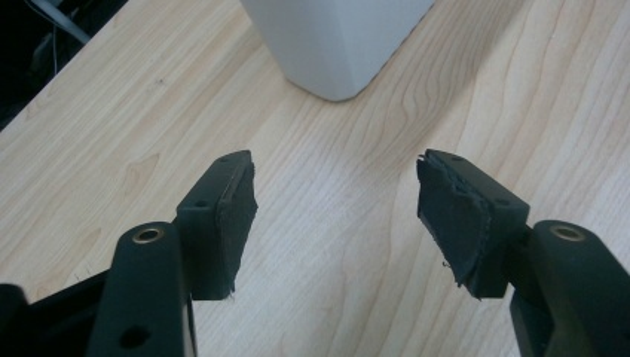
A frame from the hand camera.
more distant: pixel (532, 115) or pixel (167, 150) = pixel (167, 150)
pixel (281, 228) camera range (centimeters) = 19.2
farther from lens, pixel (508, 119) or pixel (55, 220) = pixel (55, 220)
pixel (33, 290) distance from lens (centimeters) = 22.9
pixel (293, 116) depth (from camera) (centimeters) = 22.0
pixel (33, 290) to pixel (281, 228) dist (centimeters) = 19.2
